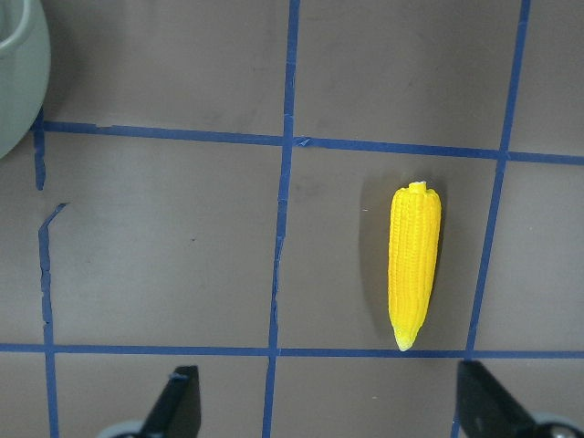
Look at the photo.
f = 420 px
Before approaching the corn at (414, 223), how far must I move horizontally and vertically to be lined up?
right by 4.2 inches; up by 1.1 inches
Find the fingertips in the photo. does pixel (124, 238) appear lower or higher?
higher
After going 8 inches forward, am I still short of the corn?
yes
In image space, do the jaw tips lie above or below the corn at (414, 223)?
below
